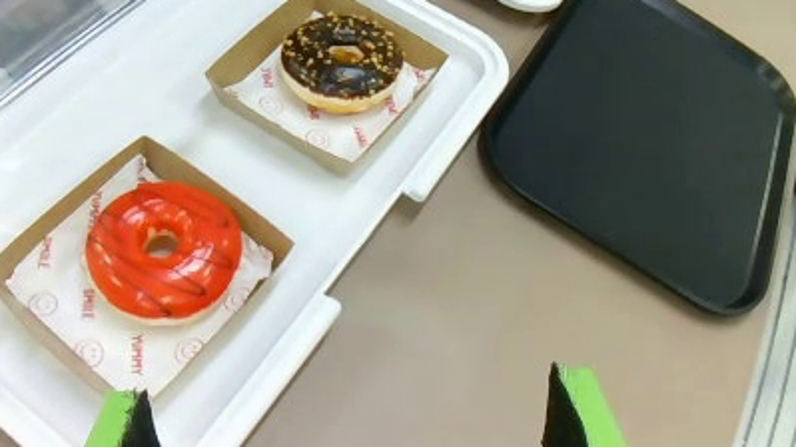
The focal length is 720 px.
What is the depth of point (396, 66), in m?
0.549
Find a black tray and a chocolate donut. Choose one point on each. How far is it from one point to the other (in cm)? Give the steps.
Black tray: at (641, 126), depth ≈ 59.0 cm
Chocolate donut: at (340, 58), depth ≈ 54.6 cm
Gap across the image ≈ 27.2 cm
Depth gap = 59.0 − 54.6 = 4.4 cm
Straight-line distance = √(gap across the image² + depth gap²) = √(27.2² + 4.4²) = 27.6 cm
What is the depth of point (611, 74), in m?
0.620
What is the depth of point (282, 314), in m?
0.442
